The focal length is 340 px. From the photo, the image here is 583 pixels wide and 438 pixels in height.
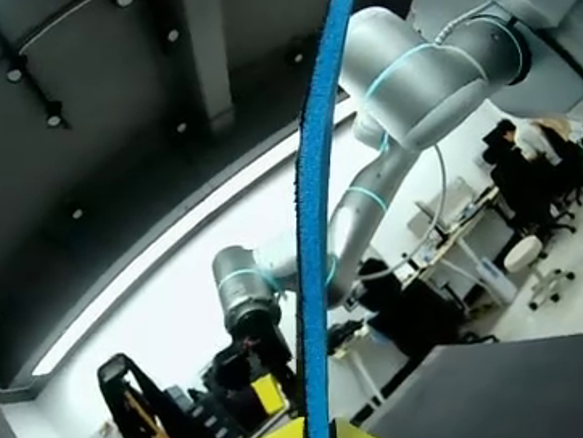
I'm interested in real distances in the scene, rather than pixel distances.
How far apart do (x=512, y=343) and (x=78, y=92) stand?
2.85m

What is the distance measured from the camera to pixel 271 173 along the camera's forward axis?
146.76 inches

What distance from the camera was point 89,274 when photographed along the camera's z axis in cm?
289.2

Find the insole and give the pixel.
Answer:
[319,218]

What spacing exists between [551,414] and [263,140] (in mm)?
3485

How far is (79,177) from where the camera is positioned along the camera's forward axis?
2721 millimetres

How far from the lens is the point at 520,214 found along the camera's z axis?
8.985ft

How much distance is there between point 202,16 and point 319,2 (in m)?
1.81

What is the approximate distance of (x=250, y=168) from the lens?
334.0 cm

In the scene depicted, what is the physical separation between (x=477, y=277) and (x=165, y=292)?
3078 mm

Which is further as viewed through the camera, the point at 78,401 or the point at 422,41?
the point at 78,401

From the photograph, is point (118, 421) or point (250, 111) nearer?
point (118, 421)

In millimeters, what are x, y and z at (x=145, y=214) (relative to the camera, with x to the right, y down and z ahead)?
(-1424, -90, 3139)

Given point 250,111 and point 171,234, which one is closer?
point 171,234

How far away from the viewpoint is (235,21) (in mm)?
2707

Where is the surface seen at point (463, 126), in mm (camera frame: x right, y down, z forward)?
(2249, -1357, 4099)

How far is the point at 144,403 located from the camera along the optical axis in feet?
6.80

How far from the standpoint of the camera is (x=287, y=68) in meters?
3.81
